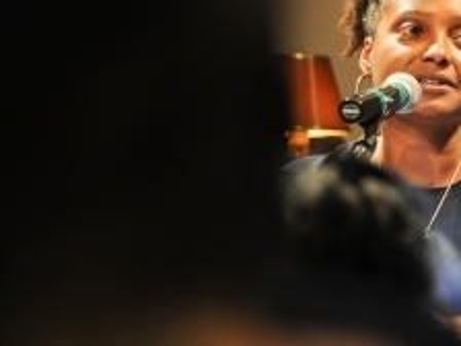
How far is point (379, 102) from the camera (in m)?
7.242
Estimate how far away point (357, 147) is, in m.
6.532
